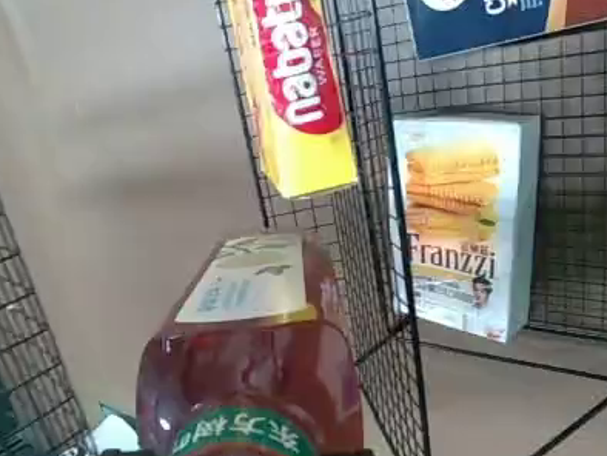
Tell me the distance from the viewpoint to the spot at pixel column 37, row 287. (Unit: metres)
1.123 m

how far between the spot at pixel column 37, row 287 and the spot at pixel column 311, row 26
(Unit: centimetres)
102.4 cm

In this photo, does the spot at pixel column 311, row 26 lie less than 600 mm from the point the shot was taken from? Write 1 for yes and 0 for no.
1

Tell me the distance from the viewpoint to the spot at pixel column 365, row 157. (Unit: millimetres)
507 mm

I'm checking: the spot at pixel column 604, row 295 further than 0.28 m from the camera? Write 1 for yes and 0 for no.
1

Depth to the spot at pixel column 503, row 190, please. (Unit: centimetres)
40.0 cm

